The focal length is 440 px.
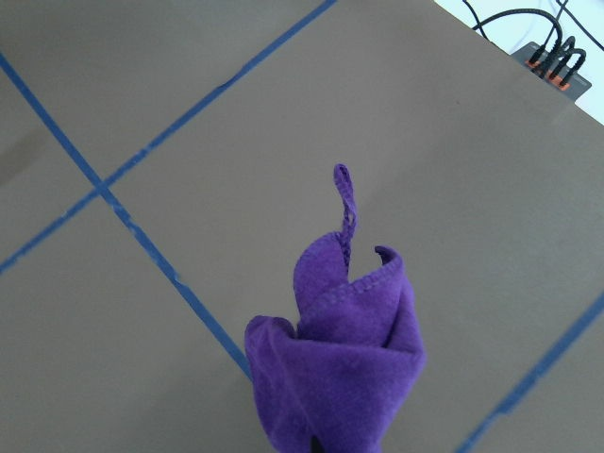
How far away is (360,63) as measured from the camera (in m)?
0.465

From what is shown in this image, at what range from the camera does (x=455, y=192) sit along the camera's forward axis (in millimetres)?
413

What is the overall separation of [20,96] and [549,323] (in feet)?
1.917

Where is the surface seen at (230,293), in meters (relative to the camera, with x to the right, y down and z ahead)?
(-0.066, 0.062, 0.399)

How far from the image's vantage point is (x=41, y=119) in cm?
47.5

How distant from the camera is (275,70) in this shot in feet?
1.545

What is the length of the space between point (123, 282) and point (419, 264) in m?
0.275

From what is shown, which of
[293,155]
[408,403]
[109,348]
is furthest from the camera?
[293,155]

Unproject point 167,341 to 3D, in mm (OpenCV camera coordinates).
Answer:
(-121, 104, 390)

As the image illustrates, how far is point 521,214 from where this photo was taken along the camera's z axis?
15.78 inches

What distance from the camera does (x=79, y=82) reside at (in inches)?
19.15

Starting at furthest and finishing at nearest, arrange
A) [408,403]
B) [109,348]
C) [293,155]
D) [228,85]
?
[228,85]
[293,155]
[109,348]
[408,403]

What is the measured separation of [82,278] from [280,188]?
20.7 cm

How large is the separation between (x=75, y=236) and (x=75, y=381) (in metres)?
0.137

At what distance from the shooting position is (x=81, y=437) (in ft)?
1.215

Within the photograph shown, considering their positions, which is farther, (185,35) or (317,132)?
(185,35)

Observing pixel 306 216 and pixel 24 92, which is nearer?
pixel 306 216

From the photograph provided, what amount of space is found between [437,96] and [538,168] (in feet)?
0.394

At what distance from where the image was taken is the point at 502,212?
403 millimetres

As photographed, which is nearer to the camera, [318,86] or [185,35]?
[318,86]

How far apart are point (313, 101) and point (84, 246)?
0.271 meters

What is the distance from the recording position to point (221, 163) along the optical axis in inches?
17.37

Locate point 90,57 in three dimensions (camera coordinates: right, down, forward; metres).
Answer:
(-0.243, -0.192, 0.496)
